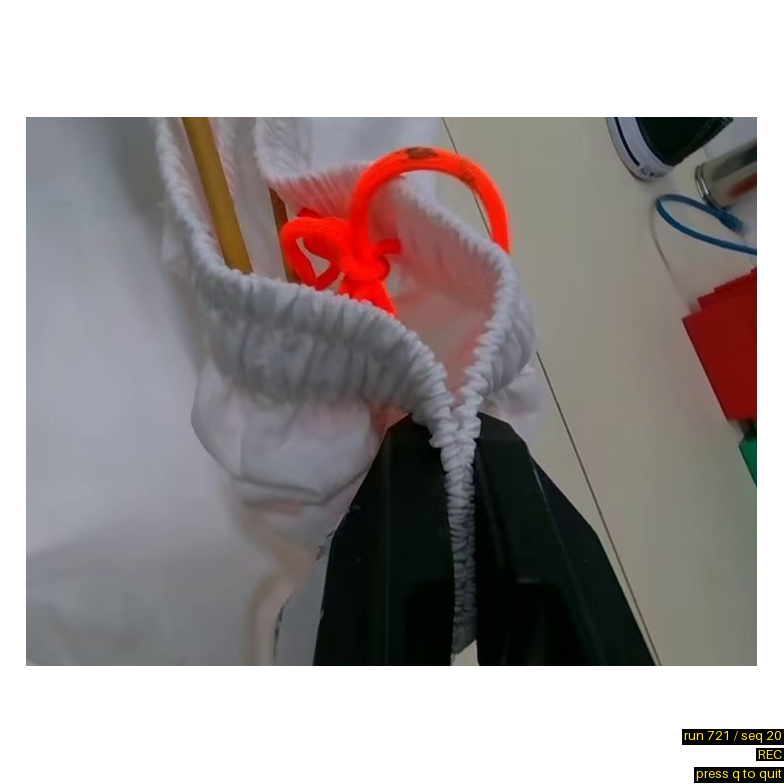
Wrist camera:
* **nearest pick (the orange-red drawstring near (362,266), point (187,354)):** the orange-red drawstring near (362,266)
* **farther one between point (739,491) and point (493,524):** point (739,491)
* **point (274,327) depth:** 3 in
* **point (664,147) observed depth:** 17 in
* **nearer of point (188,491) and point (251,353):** point (251,353)
